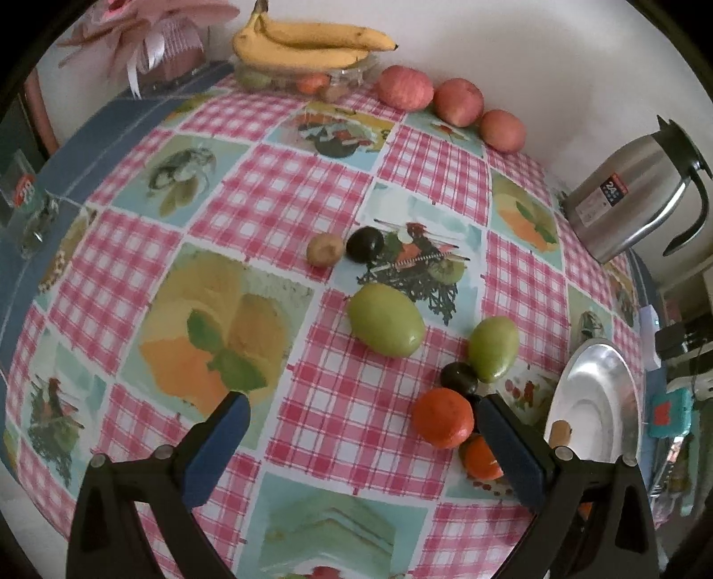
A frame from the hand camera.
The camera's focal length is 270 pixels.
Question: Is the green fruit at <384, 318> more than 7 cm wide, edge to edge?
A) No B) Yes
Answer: A

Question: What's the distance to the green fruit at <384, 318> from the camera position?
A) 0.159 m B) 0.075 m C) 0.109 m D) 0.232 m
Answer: A

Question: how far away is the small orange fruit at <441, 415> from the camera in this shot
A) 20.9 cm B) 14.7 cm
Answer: B

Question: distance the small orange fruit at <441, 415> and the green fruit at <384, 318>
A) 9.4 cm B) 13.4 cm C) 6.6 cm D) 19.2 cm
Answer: C

